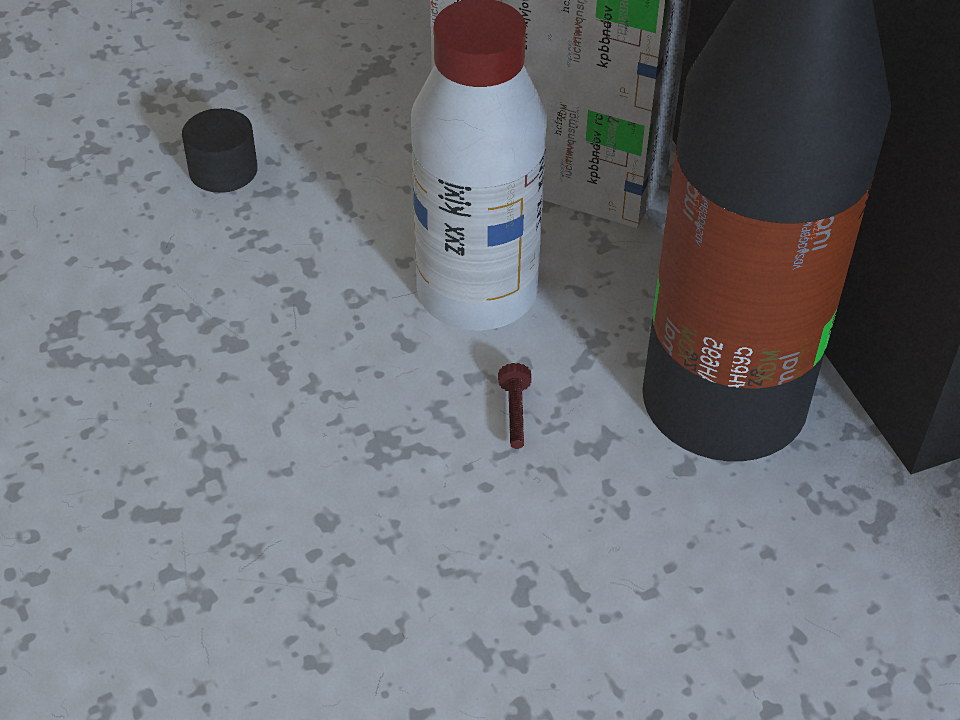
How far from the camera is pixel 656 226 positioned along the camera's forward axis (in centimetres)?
60.1

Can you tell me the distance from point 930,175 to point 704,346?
0.088 metres

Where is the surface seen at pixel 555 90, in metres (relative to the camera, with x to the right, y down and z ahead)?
(0.028, -0.102, 0.565)

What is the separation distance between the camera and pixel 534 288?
1.862ft

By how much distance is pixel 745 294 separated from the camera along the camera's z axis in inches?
18.16

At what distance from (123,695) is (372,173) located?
9.78 inches

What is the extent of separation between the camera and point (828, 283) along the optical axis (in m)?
0.465

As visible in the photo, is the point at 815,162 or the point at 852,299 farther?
the point at 852,299

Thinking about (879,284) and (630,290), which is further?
(630,290)

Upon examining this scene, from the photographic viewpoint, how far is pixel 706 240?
45.4cm

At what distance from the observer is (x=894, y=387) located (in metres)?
0.515

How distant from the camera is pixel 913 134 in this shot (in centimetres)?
46.2

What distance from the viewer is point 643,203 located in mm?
594

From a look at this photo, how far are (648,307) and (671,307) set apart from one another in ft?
0.273

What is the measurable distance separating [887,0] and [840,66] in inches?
2.45

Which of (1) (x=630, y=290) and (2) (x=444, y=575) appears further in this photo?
(1) (x=630, y=290)

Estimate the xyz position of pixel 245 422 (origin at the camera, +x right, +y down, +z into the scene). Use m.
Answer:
(-0.083, 0.022, 0.534)

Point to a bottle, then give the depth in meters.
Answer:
[478, 170], 0.503 meters
